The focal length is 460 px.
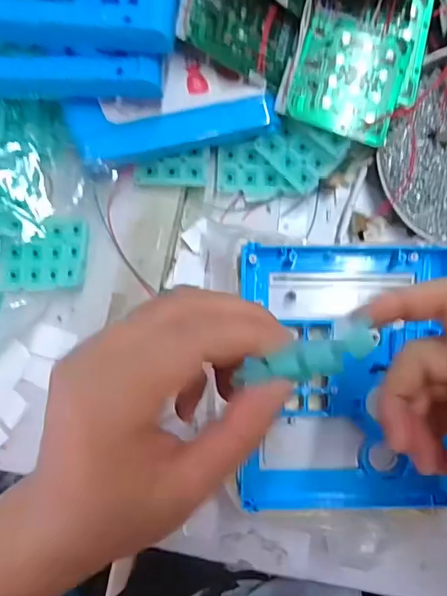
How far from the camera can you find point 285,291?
298 mm

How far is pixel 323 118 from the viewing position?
307 millimetres

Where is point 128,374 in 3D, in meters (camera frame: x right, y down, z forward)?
(-0.031, 0.026, 0.155)

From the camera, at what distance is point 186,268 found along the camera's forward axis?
0.33 metres

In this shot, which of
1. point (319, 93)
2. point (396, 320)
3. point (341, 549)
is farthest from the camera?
point (319, 93)

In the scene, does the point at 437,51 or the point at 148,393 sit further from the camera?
the point at 437,51

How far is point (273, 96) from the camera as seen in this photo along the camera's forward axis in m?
0.31

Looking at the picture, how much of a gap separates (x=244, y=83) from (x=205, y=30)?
35 mm

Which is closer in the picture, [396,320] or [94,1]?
[396,320]

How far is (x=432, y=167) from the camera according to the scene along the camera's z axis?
12.88 inches

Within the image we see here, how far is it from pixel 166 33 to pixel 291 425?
0.23m

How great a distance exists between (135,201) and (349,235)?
0.494ft

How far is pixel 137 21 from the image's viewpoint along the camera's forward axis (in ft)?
0.84

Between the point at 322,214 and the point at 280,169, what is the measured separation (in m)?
0.04

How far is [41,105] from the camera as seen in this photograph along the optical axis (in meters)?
0.33

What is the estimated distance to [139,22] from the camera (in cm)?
25.7

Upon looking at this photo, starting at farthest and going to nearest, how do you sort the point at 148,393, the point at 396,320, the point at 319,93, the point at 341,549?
the point at 319,93 → the point at 341,549 → the point at 396,320 → the point at 148,393

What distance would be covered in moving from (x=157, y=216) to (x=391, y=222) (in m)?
0.16

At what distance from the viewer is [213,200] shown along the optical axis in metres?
0.34

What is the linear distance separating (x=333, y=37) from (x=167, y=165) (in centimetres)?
13.4

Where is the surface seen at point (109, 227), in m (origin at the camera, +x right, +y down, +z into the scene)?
(-0.076, -0.046, 0.333)

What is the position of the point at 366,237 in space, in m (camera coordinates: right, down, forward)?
(0.100, -0.041, 0.318)

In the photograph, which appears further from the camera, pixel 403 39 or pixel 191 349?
pixel 403 39
